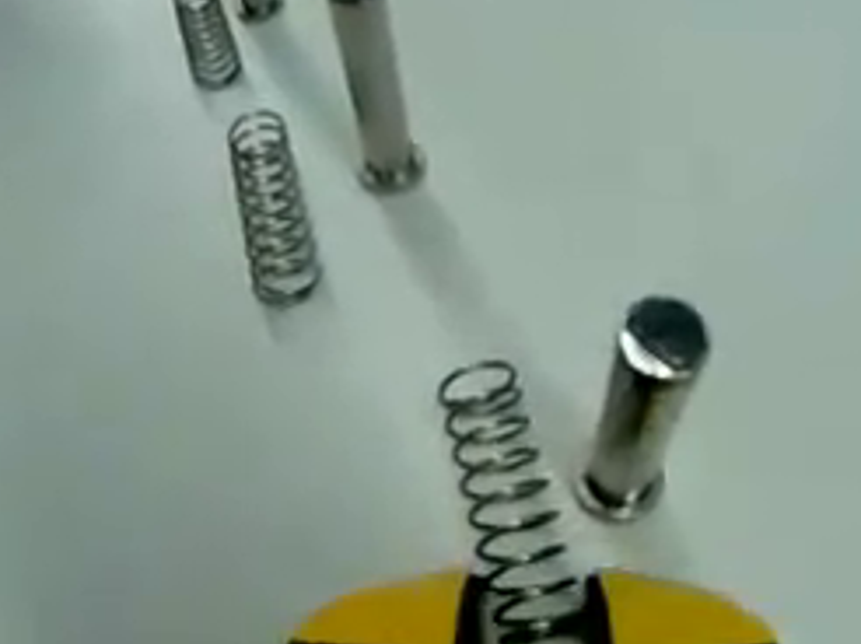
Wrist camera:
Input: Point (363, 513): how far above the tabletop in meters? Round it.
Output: 0.00m
